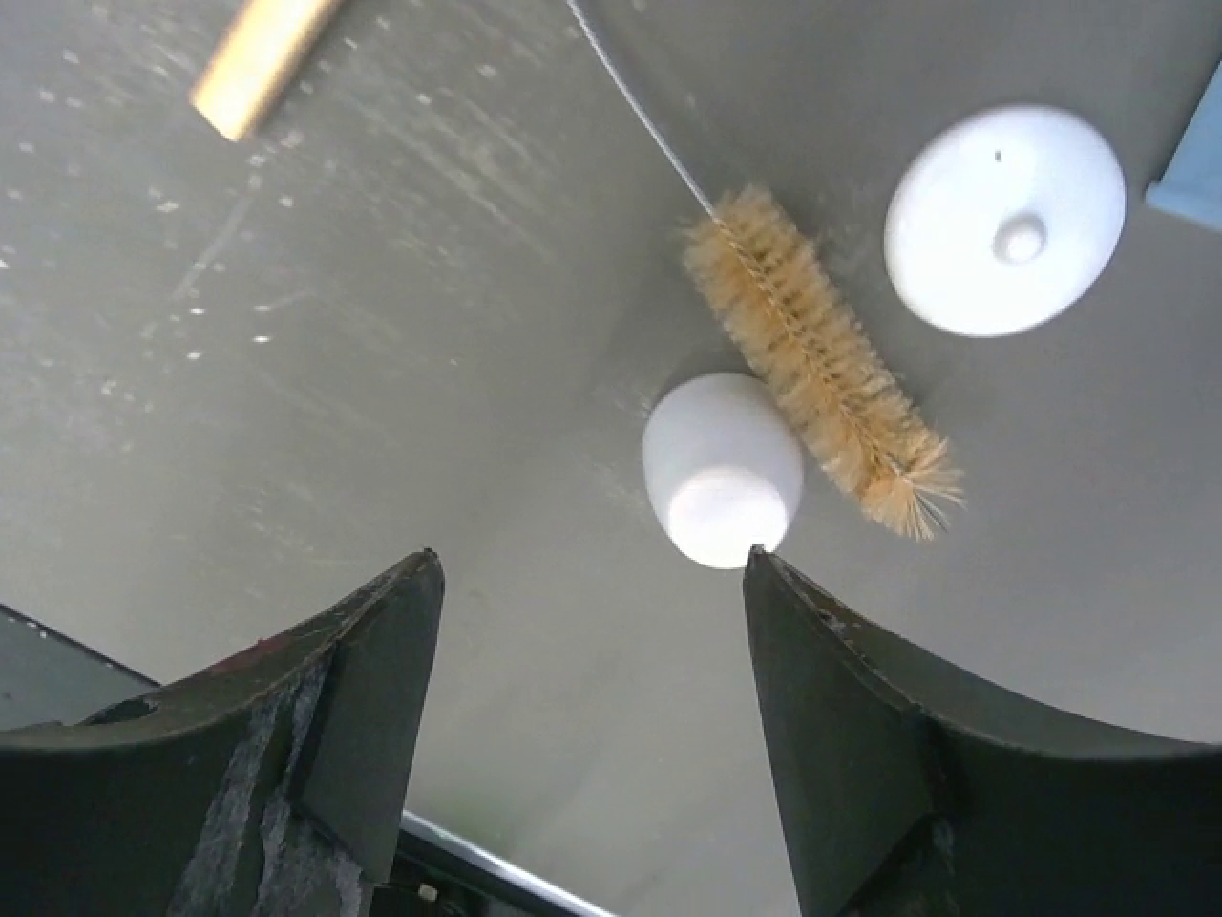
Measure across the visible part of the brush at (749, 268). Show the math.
Physical size ≈ 2.7 cm
Edges: (706, 298), (801, 234)
Apparent size = √((801 - 706)² + (298 - 234)²) = 115 px
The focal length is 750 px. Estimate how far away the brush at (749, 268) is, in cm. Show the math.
Distance from the camera = focal length · physical size / apparent size = 750 · 2.7 / 115 = 17.6 cm
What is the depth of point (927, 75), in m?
0.161
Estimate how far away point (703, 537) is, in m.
0.179
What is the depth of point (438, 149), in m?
0.180
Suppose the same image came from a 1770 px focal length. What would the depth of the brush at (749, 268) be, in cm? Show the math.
Distance from the camera = focal length · physical size / apparent size = 1770 · 2.7 / 115 = 41.6 cm
